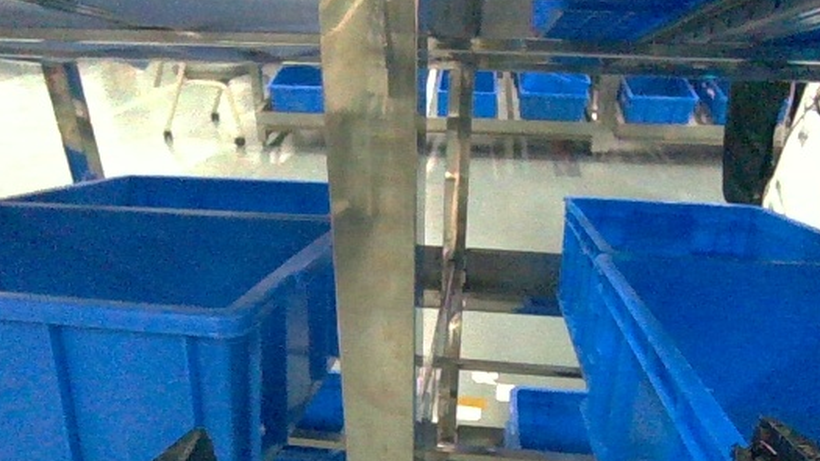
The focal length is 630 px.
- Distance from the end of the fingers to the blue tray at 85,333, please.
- 41.1cm.
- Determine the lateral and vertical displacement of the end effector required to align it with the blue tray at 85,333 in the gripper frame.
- 24.3cm left, 16.2cm down.
